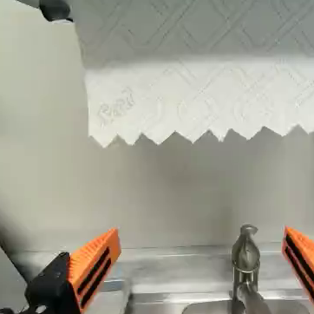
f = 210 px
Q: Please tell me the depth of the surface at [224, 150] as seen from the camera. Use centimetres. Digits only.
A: 36
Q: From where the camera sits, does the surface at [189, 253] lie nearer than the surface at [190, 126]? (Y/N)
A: N
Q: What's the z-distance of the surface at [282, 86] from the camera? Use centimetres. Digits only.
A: 15
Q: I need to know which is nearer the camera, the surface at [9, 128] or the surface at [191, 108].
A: surface at [191, 108]
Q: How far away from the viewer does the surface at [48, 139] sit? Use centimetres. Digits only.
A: 43
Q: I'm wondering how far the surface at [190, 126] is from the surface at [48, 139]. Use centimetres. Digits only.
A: 34
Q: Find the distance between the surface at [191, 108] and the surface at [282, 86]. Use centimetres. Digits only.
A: 7
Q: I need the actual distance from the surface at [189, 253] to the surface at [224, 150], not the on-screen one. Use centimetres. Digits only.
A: 25
